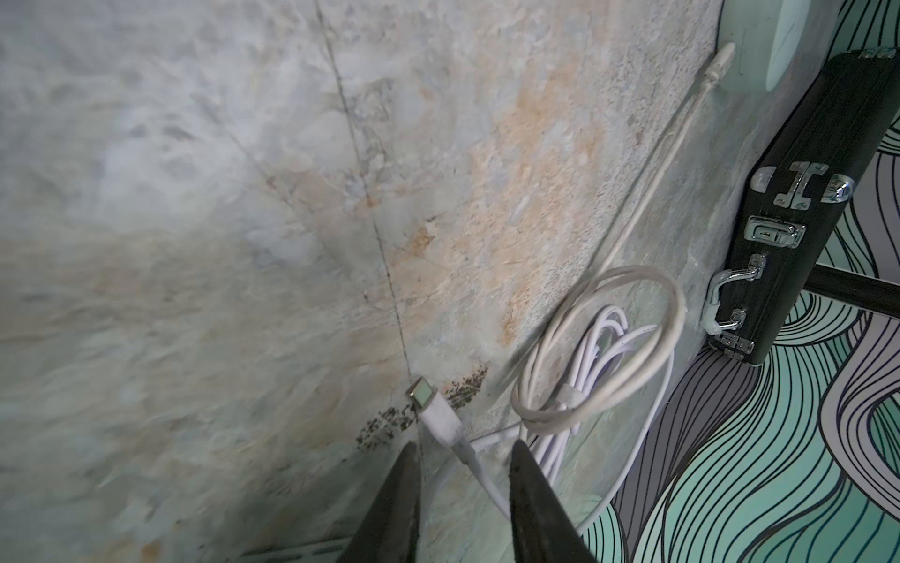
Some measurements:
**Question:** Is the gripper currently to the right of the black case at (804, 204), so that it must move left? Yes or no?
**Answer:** No.

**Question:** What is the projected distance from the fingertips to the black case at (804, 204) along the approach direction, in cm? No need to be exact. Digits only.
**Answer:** 21

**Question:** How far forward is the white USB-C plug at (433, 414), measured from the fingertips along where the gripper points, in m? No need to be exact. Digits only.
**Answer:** 0.02

